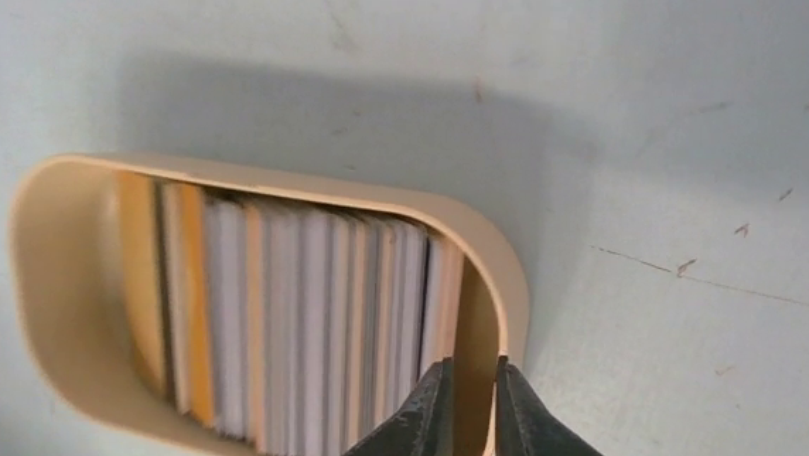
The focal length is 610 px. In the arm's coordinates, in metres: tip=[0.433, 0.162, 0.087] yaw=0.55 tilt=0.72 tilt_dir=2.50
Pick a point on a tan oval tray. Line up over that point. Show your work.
Tan oval tray: pixel (67, 299)
Where the gripper would land: (517, 328)
Gap right in the picture: about -0.185 m
Gap up in the picture: about -0.004 m
Picture right, in the arm's axes = (cos(yaw), sin(yaw)) = (cos(0.55), sin(0.55)) = (0.853, 0.523)
Picture up, in the arm's axes = (-sin(yaw), cos(yaw)) = (-0.523, 0.853)
Move = gap right * picture right + gap up * picture up = -0.185 * (0.853, 0.523) + (-0.004) * (-0.523, 0.853) = (-0.156, -0.100) m
Goal = tip + move = (0.433, 0.162) + (-0.156, -0.100) = (0.277, 0.062) m
Distance to move = sqrt((-0.156)^2 + (-0.100)^2) = 0.185 m
Lined up before moving (within 0.02 m)? 0.185 >= 0.02, so no
